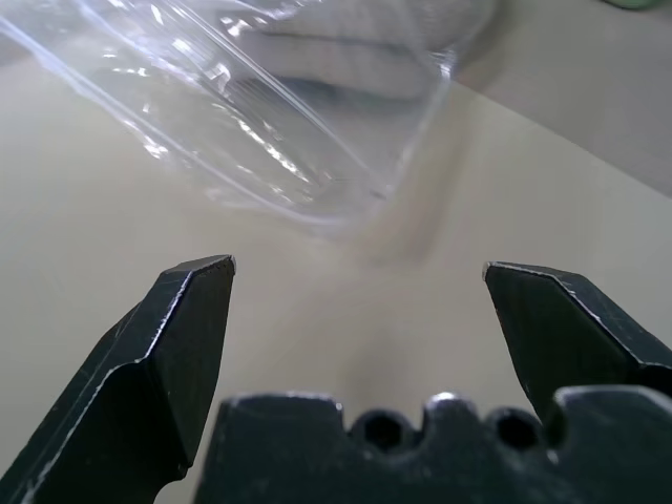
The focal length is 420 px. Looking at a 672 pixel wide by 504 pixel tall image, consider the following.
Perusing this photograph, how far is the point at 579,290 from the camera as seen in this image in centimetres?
7.1

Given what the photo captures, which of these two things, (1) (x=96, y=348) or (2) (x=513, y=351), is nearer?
(1) (x=96, y=348)

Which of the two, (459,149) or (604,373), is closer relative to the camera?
(604,373)

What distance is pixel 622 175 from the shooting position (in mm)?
184

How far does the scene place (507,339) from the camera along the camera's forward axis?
0.305 feet

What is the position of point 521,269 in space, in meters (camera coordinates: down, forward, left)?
(0.004, 0.087, -0.040)

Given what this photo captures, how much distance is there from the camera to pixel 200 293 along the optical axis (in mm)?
76

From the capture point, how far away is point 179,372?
0.065 m

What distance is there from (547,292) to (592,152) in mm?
151

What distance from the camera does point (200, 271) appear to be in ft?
0.259

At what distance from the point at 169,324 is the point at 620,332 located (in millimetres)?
69

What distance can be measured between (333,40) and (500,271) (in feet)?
0.474

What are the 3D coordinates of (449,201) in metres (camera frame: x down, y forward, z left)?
(-0.022, 0.177, -0.051)

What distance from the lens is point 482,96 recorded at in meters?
0.201

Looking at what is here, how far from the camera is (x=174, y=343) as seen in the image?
6.4 cm

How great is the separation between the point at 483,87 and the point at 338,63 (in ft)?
0.239

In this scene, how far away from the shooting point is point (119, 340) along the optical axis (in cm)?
6.0

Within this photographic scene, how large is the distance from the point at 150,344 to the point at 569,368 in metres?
0.069

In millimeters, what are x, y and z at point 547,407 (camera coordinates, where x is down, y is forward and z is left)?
(29, 78, -41)

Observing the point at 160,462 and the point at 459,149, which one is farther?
the point at 459,149

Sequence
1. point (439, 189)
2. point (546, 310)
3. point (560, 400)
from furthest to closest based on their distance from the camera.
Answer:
point (439, 189), point (546, 310), point (560, 400)

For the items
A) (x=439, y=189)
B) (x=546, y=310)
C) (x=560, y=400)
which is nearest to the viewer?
(x=560, y=400)
